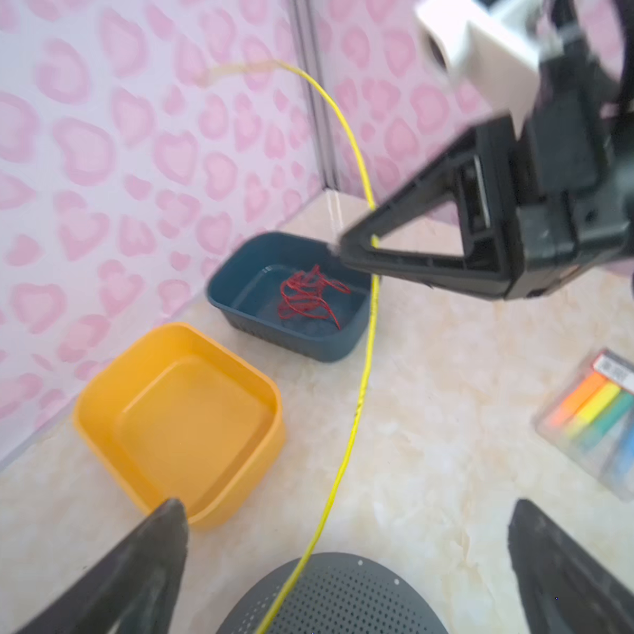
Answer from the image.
left/right shift for the yellow rectangular plastic tub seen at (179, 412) (m): left 0.21
the yellow rectangular plastic tub distance from lens (m): 0.46
pre-approach gripper alignment for the dark grey round perforated disc (m): right 0.01 / down 0.21
the dark grey round perforated disc approach depth from the jaw tips (m): 0.09
